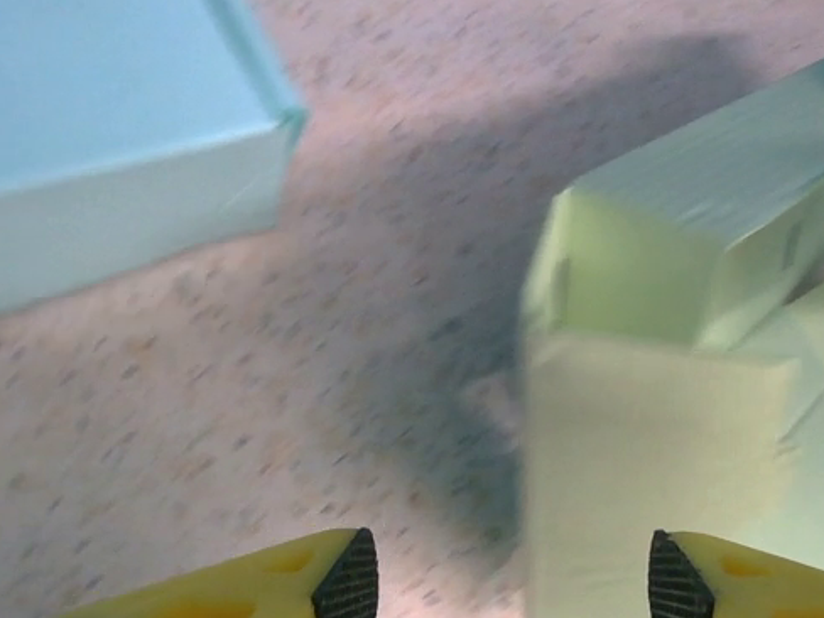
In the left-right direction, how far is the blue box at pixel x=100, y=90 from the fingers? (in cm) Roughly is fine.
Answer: About 8 cm left, I think.
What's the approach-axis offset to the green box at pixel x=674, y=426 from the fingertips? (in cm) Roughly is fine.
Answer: Around 2 cm forward.
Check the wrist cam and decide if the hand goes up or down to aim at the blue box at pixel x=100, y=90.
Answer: Camera frame says up.
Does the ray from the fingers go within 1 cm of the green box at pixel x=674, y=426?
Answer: No.
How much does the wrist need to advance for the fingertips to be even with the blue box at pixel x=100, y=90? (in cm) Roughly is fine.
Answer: About 7 cm.
